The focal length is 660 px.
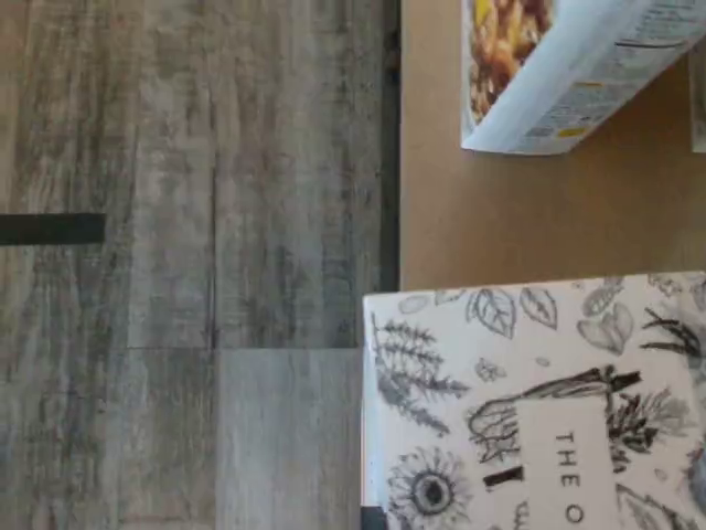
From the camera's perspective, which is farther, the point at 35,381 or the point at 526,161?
the point at 35,381

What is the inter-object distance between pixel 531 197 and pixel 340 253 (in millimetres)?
123

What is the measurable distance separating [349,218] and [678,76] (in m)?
0.202

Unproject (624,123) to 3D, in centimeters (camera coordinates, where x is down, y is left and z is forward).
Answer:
(-8.3, -14.2, 36.2)

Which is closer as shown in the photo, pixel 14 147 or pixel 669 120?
pixel 669 120

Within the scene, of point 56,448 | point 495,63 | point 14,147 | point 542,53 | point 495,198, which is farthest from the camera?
point 14,147

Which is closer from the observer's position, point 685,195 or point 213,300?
point 685,195

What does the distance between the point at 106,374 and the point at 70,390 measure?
21 mm

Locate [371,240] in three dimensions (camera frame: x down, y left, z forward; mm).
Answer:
(-23, -6, 416)

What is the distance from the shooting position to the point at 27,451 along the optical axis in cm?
37.8

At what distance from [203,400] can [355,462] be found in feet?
0.317

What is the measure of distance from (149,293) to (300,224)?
9.9 cm

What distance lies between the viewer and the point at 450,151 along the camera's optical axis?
0.352m

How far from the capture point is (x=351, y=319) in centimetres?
40.7

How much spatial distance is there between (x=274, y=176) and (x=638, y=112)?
21.3 centimetres

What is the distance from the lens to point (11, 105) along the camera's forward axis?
0.408 m

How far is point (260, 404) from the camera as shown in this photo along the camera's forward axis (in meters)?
0.394

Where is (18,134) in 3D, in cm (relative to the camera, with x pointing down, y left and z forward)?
(-8.6, 20.9, 40.6)

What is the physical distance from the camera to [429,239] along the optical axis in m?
0.344

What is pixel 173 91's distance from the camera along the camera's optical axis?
419mm

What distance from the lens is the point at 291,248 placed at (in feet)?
1.346

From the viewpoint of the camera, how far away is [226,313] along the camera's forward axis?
0.400m

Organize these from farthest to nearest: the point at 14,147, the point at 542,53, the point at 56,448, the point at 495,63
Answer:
1. the point at 14,147
2. the point at 56,448
3. the point at 495,63
4. the point at 542,53
